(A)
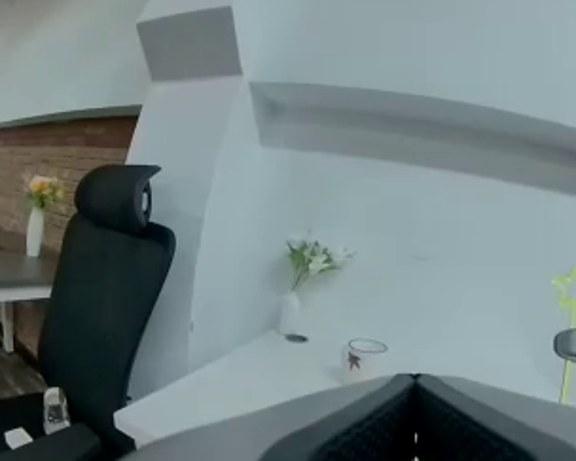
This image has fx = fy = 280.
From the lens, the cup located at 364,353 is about 49.3 centimetres away.
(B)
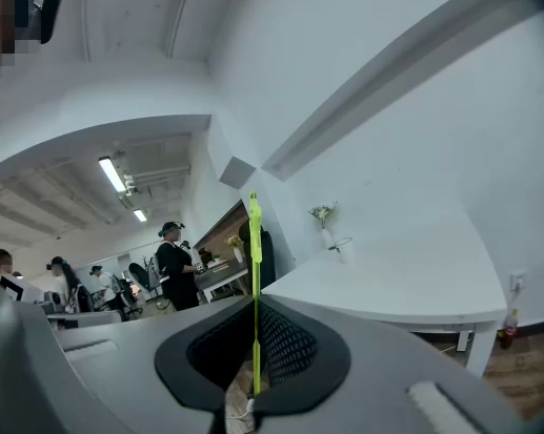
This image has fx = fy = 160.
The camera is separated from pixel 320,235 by 110.3 centimetres.
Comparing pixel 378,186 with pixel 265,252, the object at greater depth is pixel 265,252.
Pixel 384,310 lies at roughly 28.3 centimetres from the camera.
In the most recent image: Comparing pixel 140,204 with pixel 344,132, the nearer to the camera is pixel 344,132.
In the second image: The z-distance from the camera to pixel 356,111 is 68.9 centimetres.
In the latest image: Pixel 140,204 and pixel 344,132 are 483.2 centimetres apart.
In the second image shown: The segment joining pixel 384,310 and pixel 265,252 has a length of 74.9 centimetres.
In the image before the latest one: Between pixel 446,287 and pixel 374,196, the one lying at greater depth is pixel 374,196.
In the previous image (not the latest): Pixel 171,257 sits 66.1 centimetres from the camera.
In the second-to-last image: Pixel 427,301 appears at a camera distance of 74.3 centimetres.
